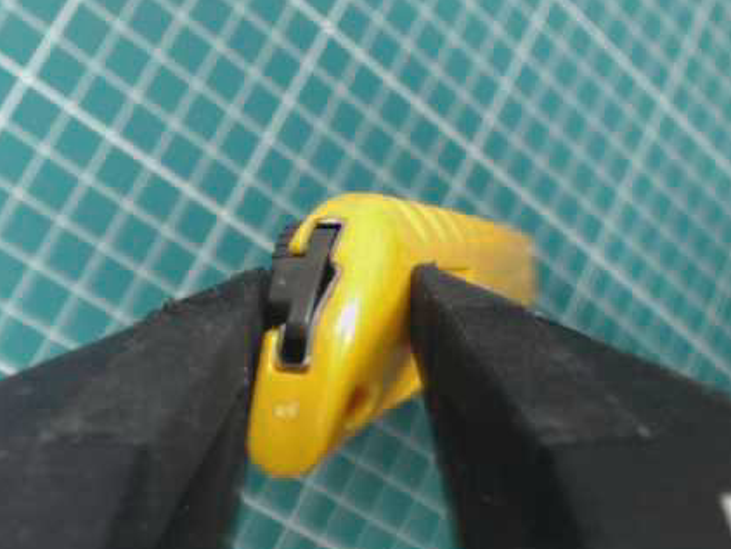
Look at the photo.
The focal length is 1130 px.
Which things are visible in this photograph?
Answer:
A cutter, gripper fingers and a gridded mat
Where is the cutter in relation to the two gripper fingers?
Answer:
Between the two gripper fingers
Is the cutter at (362, 329) more distant from the camera than 30 centimeters? Yes or no?
Answer:
No.
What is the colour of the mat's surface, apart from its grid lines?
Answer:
The surface of the mat is teal green.
Give the depth of point (627, 376) relative to the camera. Give it in cm. Digits only.
Answer:
10.7
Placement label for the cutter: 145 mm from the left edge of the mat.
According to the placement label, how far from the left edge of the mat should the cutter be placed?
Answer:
145 mm
